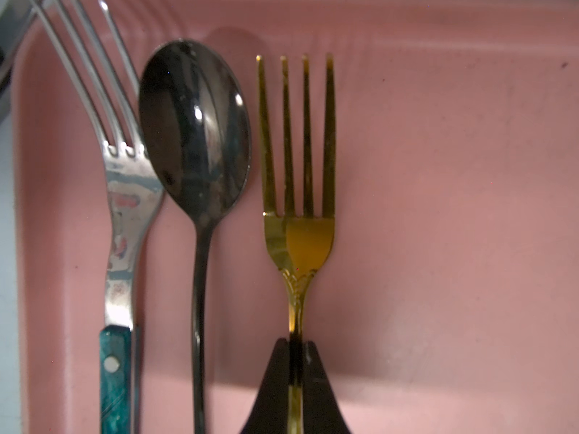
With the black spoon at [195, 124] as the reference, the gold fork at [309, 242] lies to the right in the picture.
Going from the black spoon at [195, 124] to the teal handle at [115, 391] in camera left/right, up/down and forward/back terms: 4 centimetres to the left, 9 centimetres down and 2 centimetres forward.
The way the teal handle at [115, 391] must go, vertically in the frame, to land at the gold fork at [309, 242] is up.
